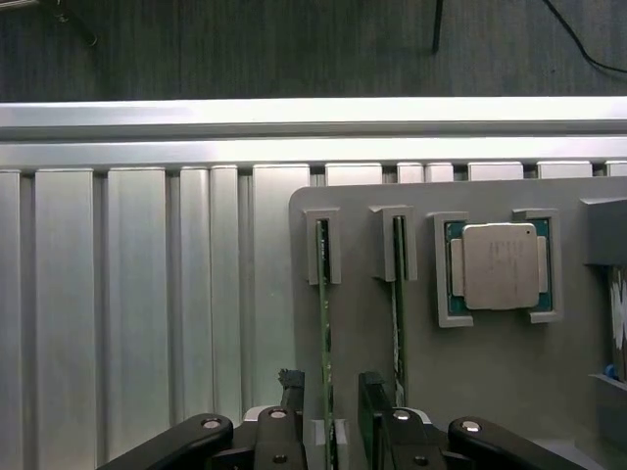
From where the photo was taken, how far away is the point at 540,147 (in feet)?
0.707

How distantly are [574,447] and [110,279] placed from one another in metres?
0.264

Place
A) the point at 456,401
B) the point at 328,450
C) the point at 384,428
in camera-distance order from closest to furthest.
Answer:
the point at 384,428
the point at 328,450
the point at 456,401

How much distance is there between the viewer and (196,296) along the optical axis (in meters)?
0.210

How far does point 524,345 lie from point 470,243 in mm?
66

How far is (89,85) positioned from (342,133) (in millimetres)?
1082

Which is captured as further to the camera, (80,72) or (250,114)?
(80,72)

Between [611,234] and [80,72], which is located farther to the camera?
[80,72]

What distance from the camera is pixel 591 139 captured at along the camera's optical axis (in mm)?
217

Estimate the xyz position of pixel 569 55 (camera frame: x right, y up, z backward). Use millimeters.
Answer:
(729, 523, -1081)

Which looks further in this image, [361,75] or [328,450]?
[361,75]

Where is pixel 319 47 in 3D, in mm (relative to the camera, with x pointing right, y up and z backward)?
(20, 529, -1055)

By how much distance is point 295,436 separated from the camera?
92mm

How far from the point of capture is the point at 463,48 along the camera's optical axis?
107.0 centimetres

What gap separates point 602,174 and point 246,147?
0.669ft

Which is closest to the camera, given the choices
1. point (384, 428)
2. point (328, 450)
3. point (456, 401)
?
point (384, 428)

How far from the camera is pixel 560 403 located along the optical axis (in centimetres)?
20.6

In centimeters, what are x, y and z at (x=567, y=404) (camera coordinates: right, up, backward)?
(13.8, -8.9, -20.6)

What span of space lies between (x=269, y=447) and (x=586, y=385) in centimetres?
20.1

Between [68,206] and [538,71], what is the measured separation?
1246mm

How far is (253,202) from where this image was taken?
0.693ft

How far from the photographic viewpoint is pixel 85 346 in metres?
0.207

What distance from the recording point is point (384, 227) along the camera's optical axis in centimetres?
18.4
